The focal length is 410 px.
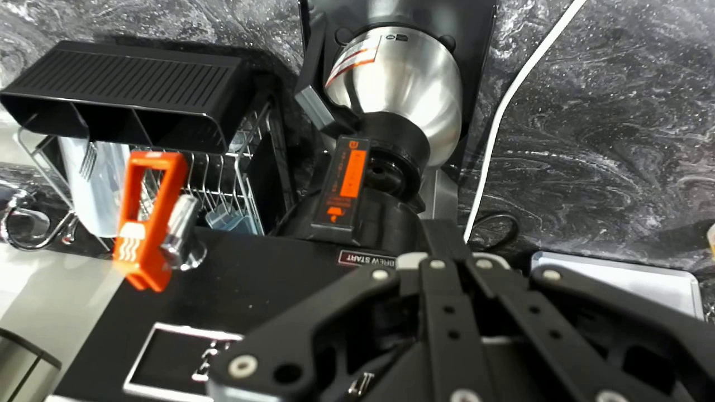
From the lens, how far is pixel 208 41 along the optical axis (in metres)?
0.533

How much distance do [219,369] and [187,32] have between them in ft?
1.800

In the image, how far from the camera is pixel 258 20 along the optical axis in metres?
0.504

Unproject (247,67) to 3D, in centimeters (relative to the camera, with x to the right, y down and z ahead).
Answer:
(-13.5, -16.1, 49.0)

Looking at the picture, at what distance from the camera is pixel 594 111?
53.2 cm

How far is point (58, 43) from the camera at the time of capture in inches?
19.51

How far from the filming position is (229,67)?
471 millimetres

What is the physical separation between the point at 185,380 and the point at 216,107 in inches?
12.08

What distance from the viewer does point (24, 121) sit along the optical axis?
46.4 centimetres

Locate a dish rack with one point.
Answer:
[128, 83]

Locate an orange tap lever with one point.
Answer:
(149, 218)

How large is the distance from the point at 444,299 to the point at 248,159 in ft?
1.427

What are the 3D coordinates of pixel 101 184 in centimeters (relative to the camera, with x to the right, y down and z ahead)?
(-32.2, -2.2, 51.0)

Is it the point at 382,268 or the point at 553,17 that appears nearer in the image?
the point at 382,268

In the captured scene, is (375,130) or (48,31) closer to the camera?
(375,130)

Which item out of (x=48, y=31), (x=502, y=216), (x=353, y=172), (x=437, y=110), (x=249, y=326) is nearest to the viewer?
(x=249, y=326)

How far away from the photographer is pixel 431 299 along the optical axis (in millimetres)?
101

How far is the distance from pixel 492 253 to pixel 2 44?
0.859 metres

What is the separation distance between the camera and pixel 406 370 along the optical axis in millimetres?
86
